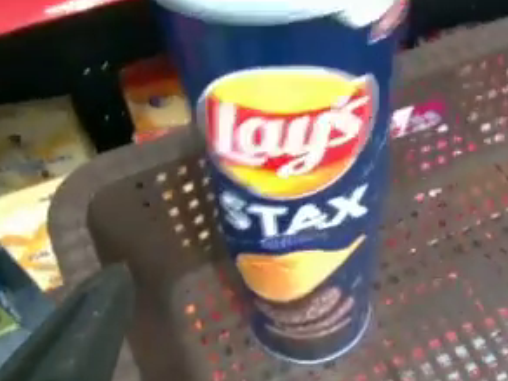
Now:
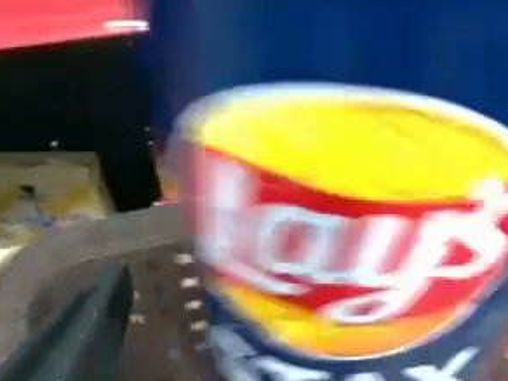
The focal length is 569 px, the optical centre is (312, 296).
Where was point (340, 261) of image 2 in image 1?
[281, 144]
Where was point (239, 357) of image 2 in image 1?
[238, 209]
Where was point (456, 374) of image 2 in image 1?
[359, 202]
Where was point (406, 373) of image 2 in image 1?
[329, 203]
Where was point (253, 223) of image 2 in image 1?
[241, 128]
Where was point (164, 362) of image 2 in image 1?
[178, 251]
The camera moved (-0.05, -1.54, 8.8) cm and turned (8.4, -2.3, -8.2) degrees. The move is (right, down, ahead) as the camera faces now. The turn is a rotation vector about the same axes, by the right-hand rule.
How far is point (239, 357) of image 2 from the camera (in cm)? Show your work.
Same point in image 1: (238, 209)
Lens distortion: small
Corrected for the turn = (238, 209) rotated by (-8.4, 2.3, 8.2) degrees = (269, 285)
Disparity in y = 285 − 357 = -72 px
Pixels from centre = 285 − 296 = -11 px
Depth = (focal length × move down − pixels from centre × move ahead) / disparity = (569 × (-1.54) − (-11) × 8.8) / (-72) = (-876.26 − (-96.8)) / (-72) = -779.46 / (-72) = 10.8 cm
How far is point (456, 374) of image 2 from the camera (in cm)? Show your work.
Same point in image 1: (359, 202)
Lens distortion: small
Corrected for the turn = (359, 202) rotated by (-8.4, 2.3, 8.2) degrees = (388, 295)
Disparity in y = 295 − 374 = -79 px
Pixels from centre = 295 − 296 = -1 px
Depth = (focal length × move down − pixels from centre × move ahead) / disparity = (569 × (-1.54) − (-1) × 8.8) / (-79) = (-876.26 − (-8.8)) / (-79) = -867.46 / (-79) = 11.0 cm
